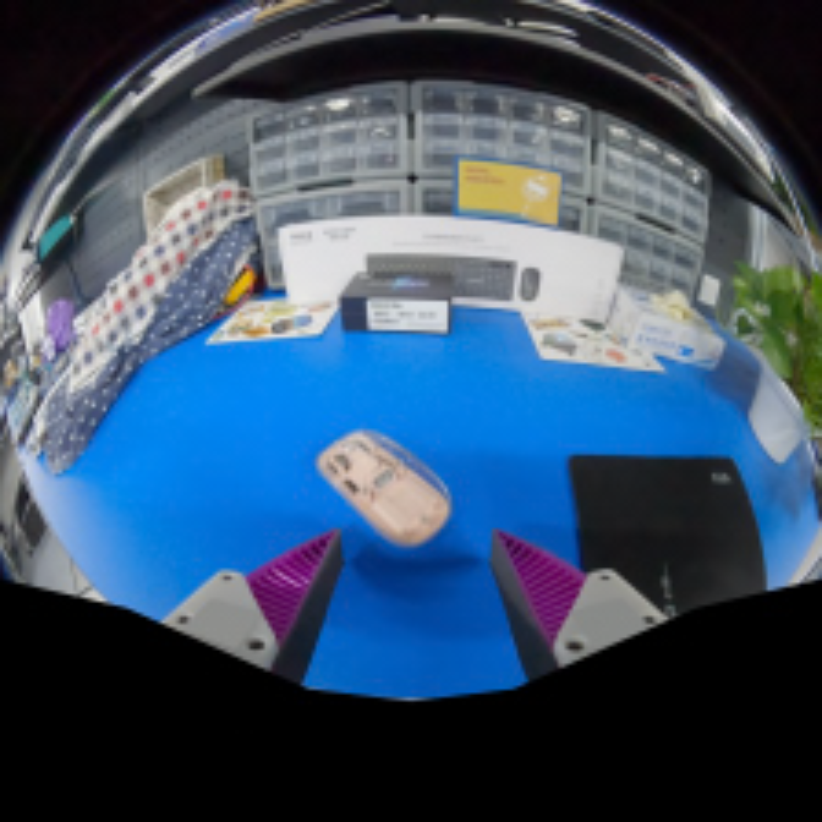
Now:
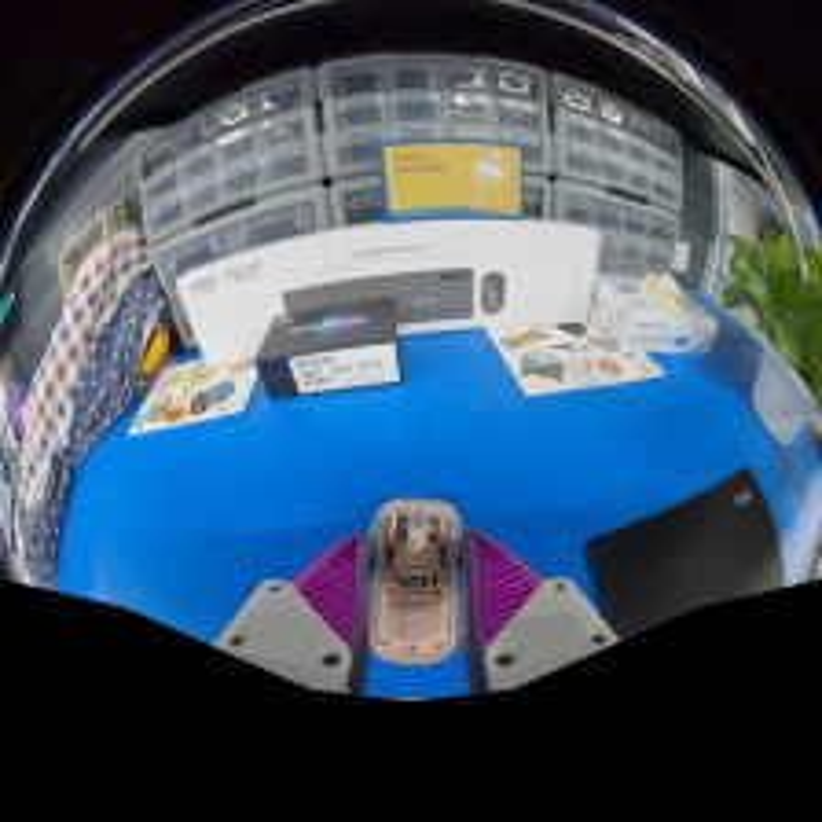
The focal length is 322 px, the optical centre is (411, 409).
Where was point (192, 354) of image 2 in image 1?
[274, 294]
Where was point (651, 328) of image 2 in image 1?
[657, 332]
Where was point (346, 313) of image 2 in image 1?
[414, 278]
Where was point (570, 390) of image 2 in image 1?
[577, 363]
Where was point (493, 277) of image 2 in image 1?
[531, 271]
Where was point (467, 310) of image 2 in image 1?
[508, 293]
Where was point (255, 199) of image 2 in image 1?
[352, 180]
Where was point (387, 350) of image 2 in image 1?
[442, 305]
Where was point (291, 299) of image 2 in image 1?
[372, 260]
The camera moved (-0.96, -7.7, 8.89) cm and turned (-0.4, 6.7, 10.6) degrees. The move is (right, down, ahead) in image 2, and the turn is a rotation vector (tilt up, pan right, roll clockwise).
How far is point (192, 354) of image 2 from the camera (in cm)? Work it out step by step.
Same point in image 1: (274, 294)
Lens distortion: too large to triangulate
Depth by eye ~ 42.7 cm
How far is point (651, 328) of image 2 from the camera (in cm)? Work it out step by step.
Same point in image 1: (657, 332)
Lens distortion: too large to triangulate
Depth by eye ~ 31.6 cm
